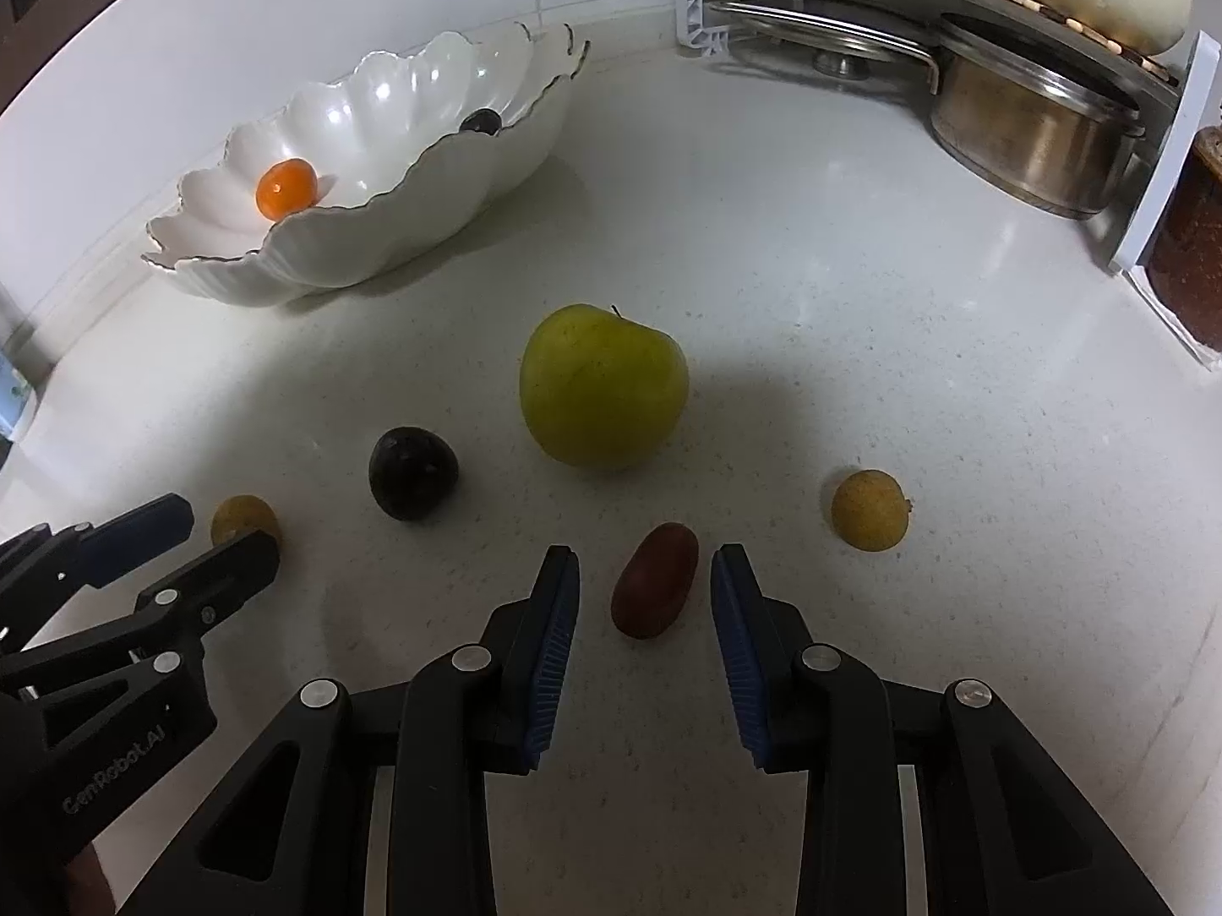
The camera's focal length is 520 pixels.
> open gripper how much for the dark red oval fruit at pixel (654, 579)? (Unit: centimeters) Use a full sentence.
Width-wise, the dark red oval fruit at pixel (654, 579) comes in at 1.8 cm.
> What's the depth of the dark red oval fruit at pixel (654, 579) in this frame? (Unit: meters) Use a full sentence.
The camera is separated from the dark red oval fruit at pixel (654, 579) by 0.128 m.
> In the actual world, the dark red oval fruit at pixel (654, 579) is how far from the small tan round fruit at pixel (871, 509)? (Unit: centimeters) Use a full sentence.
Measured in 3D, the distance from the dark red oval fruit at pixel (654, 579) to the small tan round fruit at pixel (871, 509) is 6.1 cm.
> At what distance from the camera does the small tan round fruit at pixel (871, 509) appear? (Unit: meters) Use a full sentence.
The camera sees the small tan round fruit at pixel (871, 509) at a depth of 0.131 m.
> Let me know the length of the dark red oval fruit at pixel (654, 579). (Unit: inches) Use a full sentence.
The longest visible dimension of the dark red oval fruit at pixel (654, 579) is 1.3 in.
